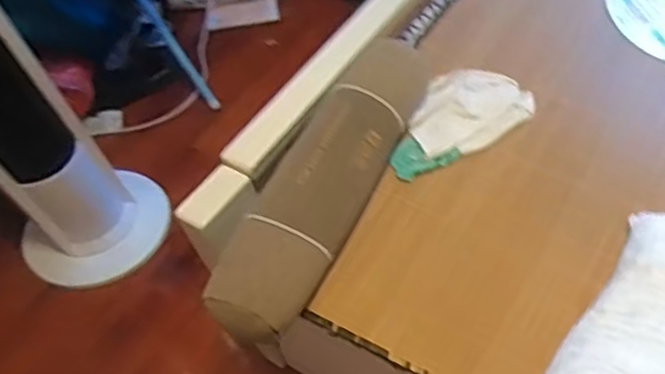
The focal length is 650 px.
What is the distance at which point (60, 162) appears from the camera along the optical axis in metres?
1.30

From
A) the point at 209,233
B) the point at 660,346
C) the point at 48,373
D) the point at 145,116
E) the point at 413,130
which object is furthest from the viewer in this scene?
the point at 145,116

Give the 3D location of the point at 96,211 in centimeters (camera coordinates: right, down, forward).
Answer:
(-45.9, 5.9, 143.6)

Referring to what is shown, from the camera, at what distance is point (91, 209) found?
4.684 ft

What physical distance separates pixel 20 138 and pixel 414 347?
2.602ft

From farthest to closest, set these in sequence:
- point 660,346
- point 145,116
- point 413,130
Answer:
point 145,116 → point 413,130 → point 660,346

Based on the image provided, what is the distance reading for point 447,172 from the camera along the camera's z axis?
0.94 metres

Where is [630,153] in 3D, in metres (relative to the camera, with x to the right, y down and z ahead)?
(0.446, -0.052, 0.920)

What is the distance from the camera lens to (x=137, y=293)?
1422 mm

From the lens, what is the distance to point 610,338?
66.7 cm

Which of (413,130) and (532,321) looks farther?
(413,130)

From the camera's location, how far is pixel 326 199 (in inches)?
34.73

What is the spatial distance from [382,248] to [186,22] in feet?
3.77

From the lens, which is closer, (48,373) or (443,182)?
(443,182)

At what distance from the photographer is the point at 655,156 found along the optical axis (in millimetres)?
913

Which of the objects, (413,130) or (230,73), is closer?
(413,130)

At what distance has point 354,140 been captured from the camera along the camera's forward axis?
0.91 metres

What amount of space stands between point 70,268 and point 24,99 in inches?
17.31

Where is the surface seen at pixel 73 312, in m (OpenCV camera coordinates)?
(-0.496, 0.256, 1.394)

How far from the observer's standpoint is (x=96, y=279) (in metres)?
1.51

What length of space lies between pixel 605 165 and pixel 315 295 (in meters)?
0.46

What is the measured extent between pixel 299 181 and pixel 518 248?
0.30 meters

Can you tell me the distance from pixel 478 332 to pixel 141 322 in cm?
81.8
